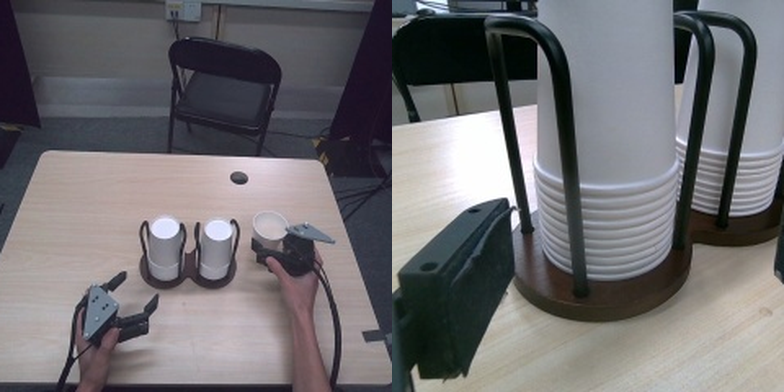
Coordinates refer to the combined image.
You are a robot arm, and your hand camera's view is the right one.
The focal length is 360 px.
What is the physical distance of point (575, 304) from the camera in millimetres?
168

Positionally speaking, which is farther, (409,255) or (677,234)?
(409,255)

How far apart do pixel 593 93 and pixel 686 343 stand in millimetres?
117

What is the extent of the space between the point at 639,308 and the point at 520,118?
1.192 feet

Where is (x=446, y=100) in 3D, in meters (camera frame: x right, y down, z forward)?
(-0.560, -0.381, 1.444)

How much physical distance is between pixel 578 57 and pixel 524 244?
0.114 metres

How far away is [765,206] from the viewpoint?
0.231 metres

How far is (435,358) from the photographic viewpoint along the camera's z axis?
0.070 metres

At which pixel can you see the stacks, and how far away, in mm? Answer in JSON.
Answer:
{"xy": [615, 163], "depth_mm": 152}

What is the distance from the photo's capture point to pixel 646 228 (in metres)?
0.170

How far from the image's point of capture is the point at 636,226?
0.548 ft

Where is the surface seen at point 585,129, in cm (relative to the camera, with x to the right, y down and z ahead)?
(-0.1, -2.7, 14.7)

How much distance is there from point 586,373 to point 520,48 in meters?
0.940

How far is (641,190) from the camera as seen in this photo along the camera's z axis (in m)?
0.158

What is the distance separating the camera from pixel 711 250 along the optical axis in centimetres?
21.6

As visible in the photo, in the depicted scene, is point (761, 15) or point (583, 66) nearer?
point (583, 66)

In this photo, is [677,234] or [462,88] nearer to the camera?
[677,234]

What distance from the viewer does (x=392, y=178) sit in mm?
320
